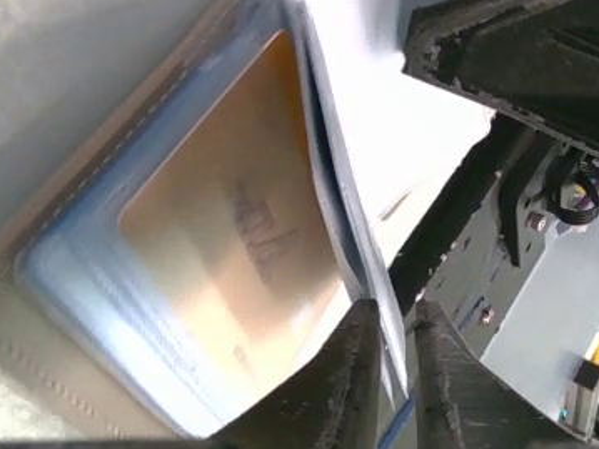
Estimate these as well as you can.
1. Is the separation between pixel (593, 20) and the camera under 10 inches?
Yep
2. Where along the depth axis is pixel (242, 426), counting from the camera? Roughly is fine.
3 inches
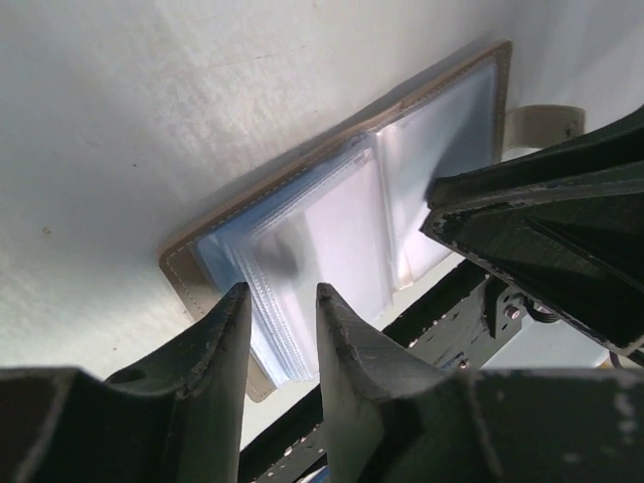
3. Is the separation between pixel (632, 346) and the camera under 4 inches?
Nope
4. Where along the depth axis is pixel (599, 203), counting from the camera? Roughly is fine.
6 inches
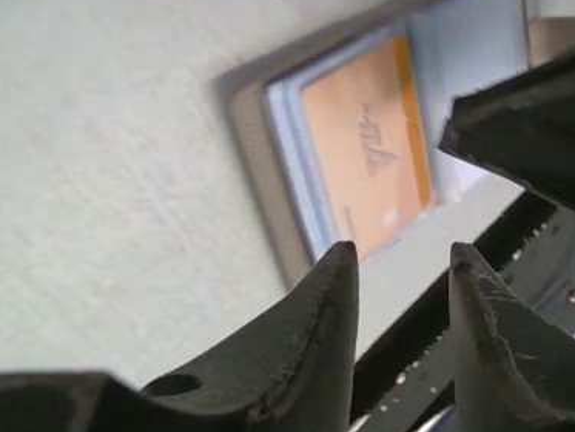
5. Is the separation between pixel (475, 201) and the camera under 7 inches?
Nope
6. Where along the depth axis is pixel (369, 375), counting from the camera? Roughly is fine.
14 inches
